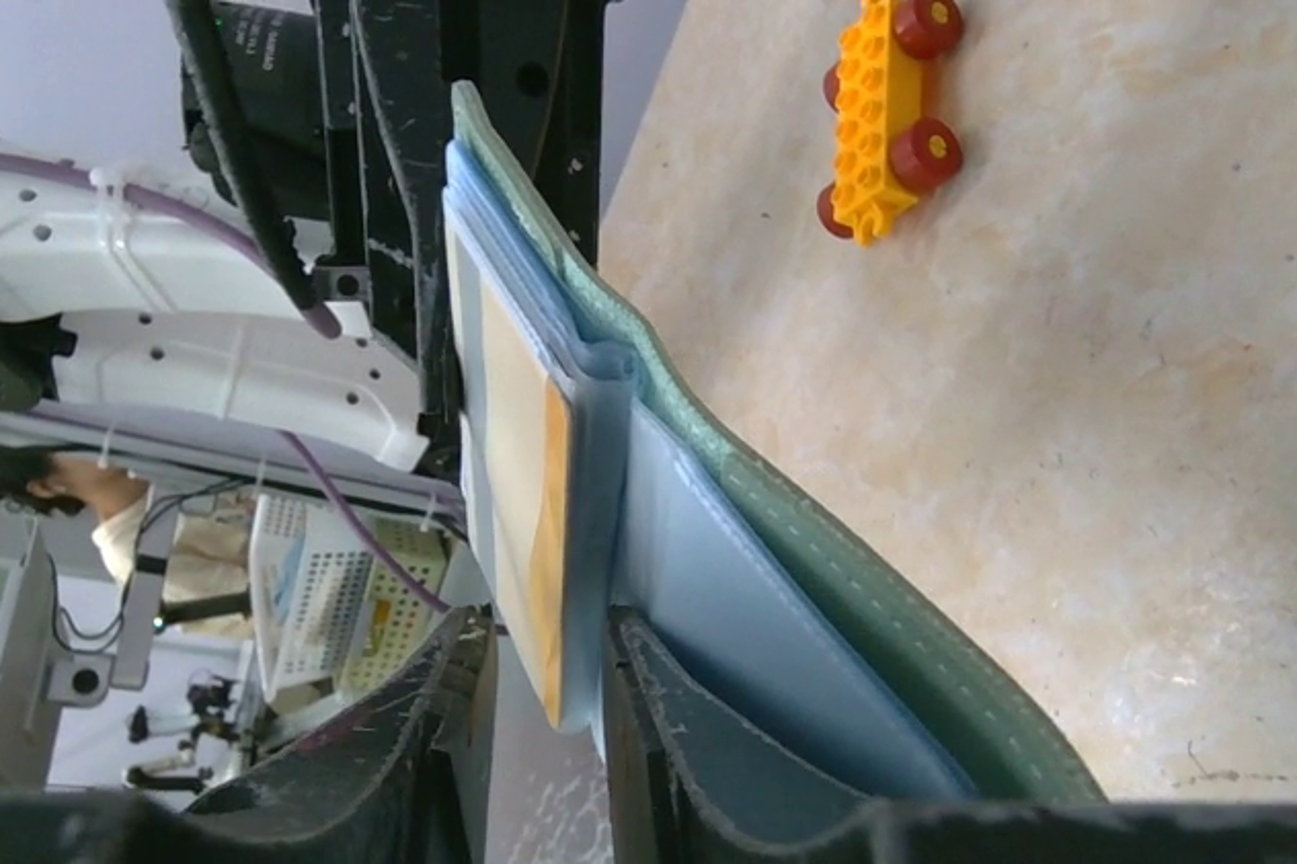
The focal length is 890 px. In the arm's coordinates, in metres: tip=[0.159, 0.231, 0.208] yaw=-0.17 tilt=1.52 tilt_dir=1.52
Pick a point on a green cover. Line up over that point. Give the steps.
Green cover: pixel (992, 727)
Going straight down, the gripper lands at: (562, 624)
Gap right in the image ~ 0.066 m
Gap up in the image ~ -0.034 m
Image right, in the arm's axes = (cos(yaw), sin(yaw)) = (cos(-0.17), sin(-0.17)) = (0.986, -0.169)
Image up, in the arm's axes = (-sin(yaw), cos(yaw)) = (0.169, 0.986)
Move = gap right * image right + gap up * image up = 0.066 * (0.986, -0.169) + (-0.034) * (0.169, 0.986) = (0.059, -0.045) m
New position = tip + move = (0.159, 0.231) + (0.059, -0.045) = (0.218, 0.186) m
Distance to move = sqrt(0.059**2 + (-0.045)**2) = 0.074 m
Lined up before the move (within 0.02 m)? 0.074 >= 0.02, so no
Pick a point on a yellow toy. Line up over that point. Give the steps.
Yellow toy: pixel (895, 163)
Going straight down, the gripper lands at: (562, 624)
Gap right in the image ~ -0.024 m (measured parallel to the ground, though from here the point appears right of the landing spot)
Gap up in the image ~ 0.247 m
Image right, in the arm's axes = (cos(yaw), sin(yaw)) = (cos(-0.17), sin(-0.17)) = (0.986, -0.169)
Image up, in the arm's axes = (-sin(yaw), cos(yaw)) = (0.169, 0.986)
Move = gap right * image right + gap up * image up = -0.024 * (0.986, -0.169) + 0.247 * (0.169, 0.986) = (0.018, 0.248) m
New position = tip + move = (0.159, 0.231) + (0.018, 0.248) = (0.177, 0.479) m
Distance to move = sqrt(0.018**2 + 0.248**2) = 0.249 m
Lined up before the move (within 0.02 m)? 0.249 >= 0.02, so no
